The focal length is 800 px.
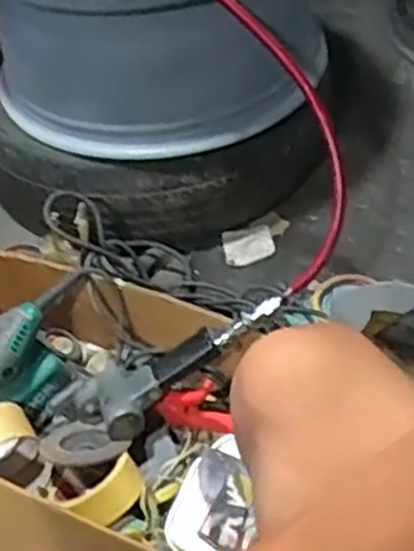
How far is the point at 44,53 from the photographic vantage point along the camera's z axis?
3.373ft

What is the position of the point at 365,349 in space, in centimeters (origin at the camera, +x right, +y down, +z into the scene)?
(9.7, 4.5, 49.2)

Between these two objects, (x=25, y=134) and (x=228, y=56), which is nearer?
(x=228, y=56)

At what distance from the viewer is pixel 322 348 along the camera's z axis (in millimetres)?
486

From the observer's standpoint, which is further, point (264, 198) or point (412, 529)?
point (264, 198)

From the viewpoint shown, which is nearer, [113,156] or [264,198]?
[113,156]

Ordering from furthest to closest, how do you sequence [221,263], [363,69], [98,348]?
[363,69], [221,263], [98,348]

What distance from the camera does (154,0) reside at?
0.873m

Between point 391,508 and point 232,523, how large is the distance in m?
0.396

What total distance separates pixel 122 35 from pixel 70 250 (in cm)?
27.8

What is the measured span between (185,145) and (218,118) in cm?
5.7

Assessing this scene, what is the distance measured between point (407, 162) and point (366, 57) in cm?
33.6

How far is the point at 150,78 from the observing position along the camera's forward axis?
1010 millimetres

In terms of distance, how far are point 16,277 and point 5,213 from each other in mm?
293

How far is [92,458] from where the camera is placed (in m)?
0.843

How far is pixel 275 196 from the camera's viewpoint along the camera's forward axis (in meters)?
1.180

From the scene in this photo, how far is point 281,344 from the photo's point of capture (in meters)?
0.493

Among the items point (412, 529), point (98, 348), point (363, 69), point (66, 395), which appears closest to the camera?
point (412, 529)

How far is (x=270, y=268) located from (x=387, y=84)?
51.6 cm

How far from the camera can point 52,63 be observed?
1.040 meters

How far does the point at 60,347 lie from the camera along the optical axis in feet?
3.401

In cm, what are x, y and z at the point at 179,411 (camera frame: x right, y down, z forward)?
(-3.2, 15.4, 90.6)

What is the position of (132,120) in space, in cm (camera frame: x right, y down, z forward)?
(-10.3, -21.3, 108.4)
